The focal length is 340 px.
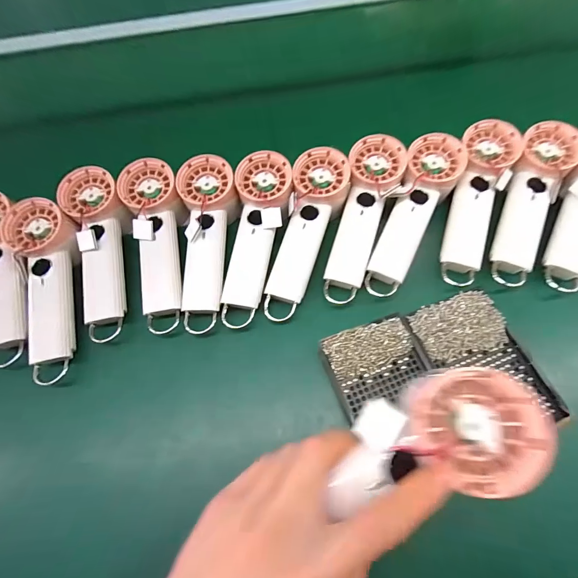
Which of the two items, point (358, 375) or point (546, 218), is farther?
point (546, 218)

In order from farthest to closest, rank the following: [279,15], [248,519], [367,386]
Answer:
[279,15]
[367,386]
[248,519]

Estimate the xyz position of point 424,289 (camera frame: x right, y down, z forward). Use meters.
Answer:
(0.148, 0.001, 0.370)

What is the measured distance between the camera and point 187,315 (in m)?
0.354

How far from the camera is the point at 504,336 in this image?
12.81 inches

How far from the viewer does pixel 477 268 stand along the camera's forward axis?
356 mm

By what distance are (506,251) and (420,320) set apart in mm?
133

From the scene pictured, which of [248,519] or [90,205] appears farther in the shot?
[90,205]

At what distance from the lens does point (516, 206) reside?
37.5 centimetres

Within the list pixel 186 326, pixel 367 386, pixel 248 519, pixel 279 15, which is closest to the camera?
pixel 248 519

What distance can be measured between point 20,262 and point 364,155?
1.296 ft

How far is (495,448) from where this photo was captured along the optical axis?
0.180 metres

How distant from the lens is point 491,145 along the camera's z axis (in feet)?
1.265

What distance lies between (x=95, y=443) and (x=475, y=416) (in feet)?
2.651

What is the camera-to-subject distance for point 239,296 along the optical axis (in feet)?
1.175

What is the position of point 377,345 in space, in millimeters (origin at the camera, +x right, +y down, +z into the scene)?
(84, 54, 322)

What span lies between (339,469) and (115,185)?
36.4 centimetres

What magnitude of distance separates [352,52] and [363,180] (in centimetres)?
52.3

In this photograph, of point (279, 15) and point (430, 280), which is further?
point (279, 15)

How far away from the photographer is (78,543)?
2.639 feet

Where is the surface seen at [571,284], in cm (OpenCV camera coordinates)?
(29.5, -0.5, 35.4)

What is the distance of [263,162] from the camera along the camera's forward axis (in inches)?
15.23

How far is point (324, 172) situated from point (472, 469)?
0.310 meters
